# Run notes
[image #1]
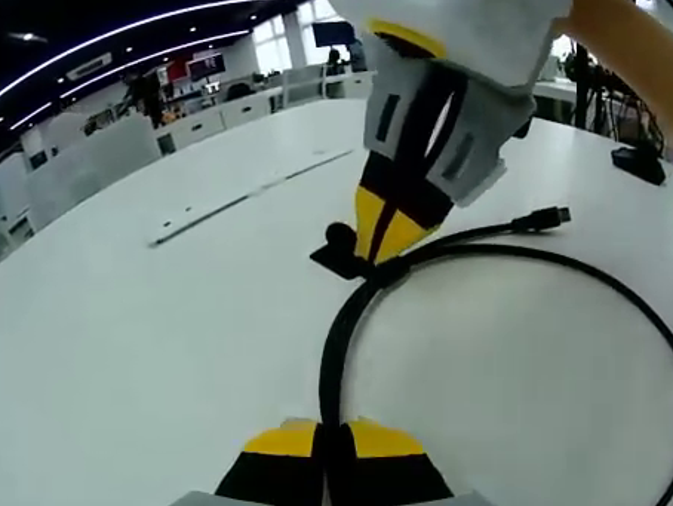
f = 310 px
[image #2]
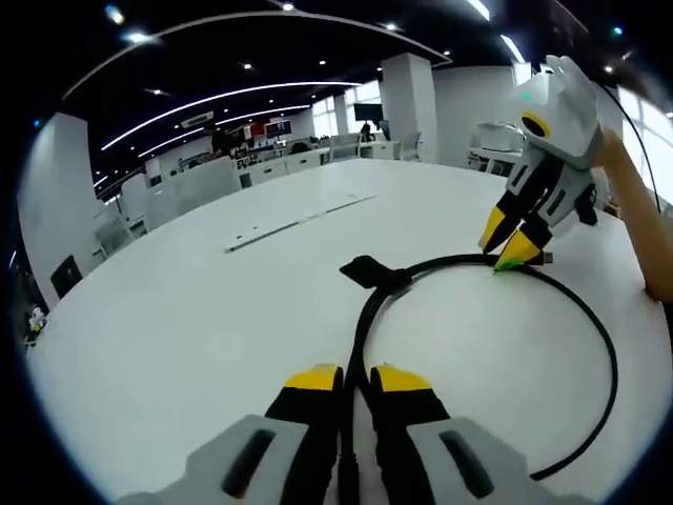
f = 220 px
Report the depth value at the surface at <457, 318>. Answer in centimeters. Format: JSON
{"answer_cm": 14.9}

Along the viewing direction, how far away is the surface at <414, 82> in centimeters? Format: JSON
{"answer_cm": 285.0}

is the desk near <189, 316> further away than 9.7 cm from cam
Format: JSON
{"answer": true}

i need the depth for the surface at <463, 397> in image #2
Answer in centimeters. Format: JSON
{"answer_cm": 9.7}

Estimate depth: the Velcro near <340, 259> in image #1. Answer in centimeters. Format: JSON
{"answer_cm": 22.0}

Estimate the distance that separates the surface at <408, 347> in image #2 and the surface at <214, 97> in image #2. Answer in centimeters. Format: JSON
{"answer_cm": 540.8}

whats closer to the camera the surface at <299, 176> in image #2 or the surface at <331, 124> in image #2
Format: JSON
{"answer": "surface at <299, 176> in image #2"}

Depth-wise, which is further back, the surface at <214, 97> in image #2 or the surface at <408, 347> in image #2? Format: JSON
{"answer": "surface at <214, 97> in image #2"}

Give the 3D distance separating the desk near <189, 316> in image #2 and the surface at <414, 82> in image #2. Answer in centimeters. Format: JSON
{"answer_cm": 430.8}

